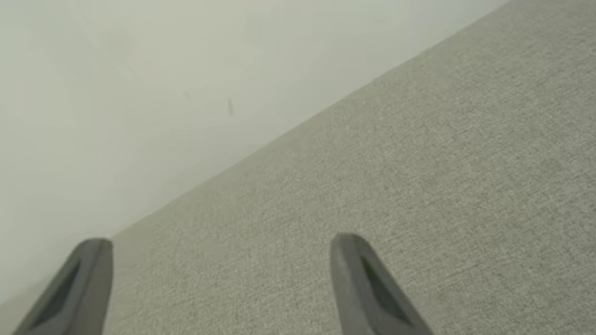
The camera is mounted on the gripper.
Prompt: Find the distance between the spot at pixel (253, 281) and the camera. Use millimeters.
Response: In camera coordinates, the spot at pixel (253, 281) has a depth of 305 mm.

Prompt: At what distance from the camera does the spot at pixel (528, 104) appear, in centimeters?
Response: The range from the camera to the spot at pixel (528, 104) is 30.5 cm.

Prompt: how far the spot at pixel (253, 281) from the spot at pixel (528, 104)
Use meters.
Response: Measured point to point, the spot at pixel (253, 281) and the spot at pixel (528, 104) are 0.176 m apart.

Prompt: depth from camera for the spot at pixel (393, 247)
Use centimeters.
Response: The depth of the spot at pixel (393, 247) is 27.0 cm.

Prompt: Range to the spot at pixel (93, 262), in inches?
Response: The spot at pixel (93, 262) lies at roughly 3.8 in from the camera.

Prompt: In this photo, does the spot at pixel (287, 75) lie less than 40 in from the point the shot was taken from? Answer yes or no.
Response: Yes

